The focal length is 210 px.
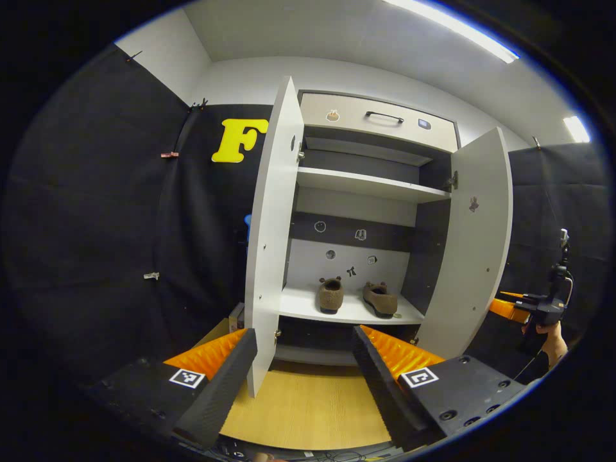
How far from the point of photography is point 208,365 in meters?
0.083

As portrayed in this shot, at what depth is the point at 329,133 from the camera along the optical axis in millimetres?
597

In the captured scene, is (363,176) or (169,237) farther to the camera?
(169,237)

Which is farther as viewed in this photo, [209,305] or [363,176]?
[209,305]

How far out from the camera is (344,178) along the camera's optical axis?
595 millimetres

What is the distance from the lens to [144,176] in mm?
737

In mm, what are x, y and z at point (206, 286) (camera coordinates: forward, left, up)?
(995, 560, -345)

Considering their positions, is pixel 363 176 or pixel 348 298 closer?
pixel 363 176

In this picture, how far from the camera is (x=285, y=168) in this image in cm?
40.8

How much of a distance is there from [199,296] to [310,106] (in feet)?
3.779

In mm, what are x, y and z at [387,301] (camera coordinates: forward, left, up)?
(559, -245, -244)

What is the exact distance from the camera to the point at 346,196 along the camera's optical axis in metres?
0.826

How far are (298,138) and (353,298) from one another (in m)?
0.647

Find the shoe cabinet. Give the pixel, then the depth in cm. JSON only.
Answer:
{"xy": [372, 122], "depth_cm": 53.7}

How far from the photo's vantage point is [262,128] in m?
0.983

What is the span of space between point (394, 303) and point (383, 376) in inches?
22.21

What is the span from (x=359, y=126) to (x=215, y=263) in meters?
0.965

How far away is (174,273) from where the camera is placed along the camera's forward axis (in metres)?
0.938
